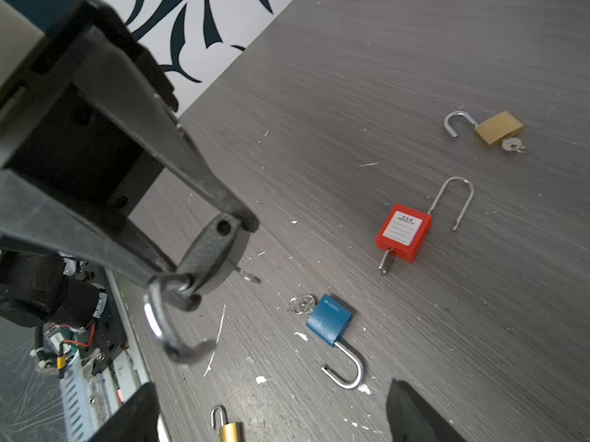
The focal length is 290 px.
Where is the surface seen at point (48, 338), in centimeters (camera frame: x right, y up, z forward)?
(-36.9, -16.4, 40.4)

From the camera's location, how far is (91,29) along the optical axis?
0.362 ft

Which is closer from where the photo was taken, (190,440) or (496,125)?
(190,440)

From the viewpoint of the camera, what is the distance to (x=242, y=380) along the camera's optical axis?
1.011 feet

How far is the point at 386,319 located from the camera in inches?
11.36

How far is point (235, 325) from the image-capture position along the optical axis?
34.2 centimetres

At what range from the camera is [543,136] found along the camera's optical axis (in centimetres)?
32.1

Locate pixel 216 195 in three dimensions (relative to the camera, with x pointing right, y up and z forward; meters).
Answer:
(-0.030, 0.009, 0.107)

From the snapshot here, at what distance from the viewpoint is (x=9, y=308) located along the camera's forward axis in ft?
1.044

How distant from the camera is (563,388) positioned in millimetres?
225

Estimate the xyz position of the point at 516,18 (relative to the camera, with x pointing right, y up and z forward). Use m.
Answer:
(0.286, 0.247, 0.409)

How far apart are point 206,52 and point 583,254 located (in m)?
0.713

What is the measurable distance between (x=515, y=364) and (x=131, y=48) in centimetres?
32.5

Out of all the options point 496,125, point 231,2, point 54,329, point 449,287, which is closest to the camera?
point 449,287

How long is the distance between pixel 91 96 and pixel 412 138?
1.170 feet

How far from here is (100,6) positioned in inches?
4.29

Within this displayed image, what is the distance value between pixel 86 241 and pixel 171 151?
0.041 m

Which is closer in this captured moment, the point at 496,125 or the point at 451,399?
the point at 451,399

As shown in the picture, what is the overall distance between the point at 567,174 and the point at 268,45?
1.781 ft

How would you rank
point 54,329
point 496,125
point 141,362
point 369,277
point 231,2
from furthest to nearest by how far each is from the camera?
point 231,2, point 54,329, point 141,362, point 496,125, point 369,277

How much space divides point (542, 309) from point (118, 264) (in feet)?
1.020

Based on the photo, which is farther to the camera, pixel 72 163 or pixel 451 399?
pixel 451 399

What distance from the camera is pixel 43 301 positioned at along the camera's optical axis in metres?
0.337
